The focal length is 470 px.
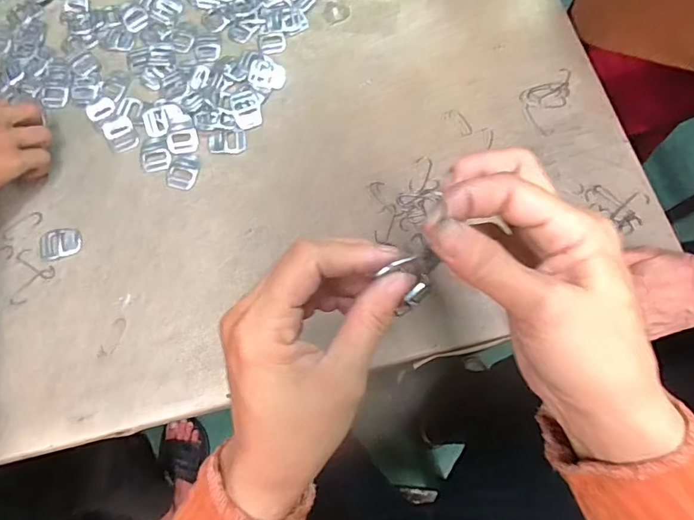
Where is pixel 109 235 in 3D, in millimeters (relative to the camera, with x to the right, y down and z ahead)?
(-232, -24, 450)

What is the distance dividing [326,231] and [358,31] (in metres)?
0.244

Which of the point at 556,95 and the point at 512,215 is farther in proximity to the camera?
the point at 556,95

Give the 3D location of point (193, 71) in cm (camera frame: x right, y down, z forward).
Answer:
(-16.6, -20.4, 50.1)

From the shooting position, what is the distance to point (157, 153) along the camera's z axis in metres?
0.474

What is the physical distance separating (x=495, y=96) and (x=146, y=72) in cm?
37.7

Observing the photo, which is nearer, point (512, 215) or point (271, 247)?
point (512, 215)

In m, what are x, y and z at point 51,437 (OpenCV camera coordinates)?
(-0.247, 0.149, 0.385)

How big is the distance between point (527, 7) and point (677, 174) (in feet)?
3.576

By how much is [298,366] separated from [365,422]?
3.326 ft

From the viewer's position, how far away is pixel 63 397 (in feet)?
1.311

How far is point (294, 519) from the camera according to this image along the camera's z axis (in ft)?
0.735

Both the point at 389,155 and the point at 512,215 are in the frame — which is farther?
the point at 389,155

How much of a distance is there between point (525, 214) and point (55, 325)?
0.413m

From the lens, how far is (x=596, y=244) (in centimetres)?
18.6

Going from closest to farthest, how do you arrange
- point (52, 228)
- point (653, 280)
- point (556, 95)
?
point (653, 280)
point (52, 228)
point (556, 95)

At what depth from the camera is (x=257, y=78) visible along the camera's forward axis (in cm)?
49.6

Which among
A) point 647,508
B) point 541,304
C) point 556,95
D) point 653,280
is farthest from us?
point 556,95

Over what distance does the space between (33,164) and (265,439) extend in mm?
382

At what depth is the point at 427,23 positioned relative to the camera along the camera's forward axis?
530 mm

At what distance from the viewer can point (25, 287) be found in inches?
16.82

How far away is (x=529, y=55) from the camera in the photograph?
1.674 feet

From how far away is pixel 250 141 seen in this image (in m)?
0.481
